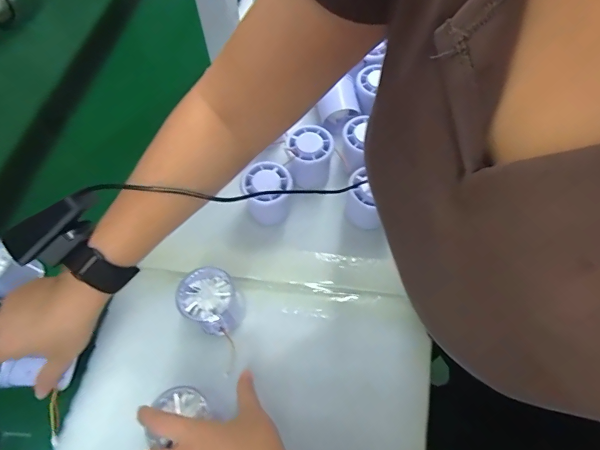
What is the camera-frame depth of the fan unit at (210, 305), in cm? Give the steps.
Edges: (175, 301), (244, 301)
Real span across the line of sight: about 7.0 cm
Span in pixels = 244 - 175 = 69 px
Focal length: about 390 px
Distance from the camera = focal length * real span / span in pixels = 390 * 7.0 / 69 = 39.6 cm
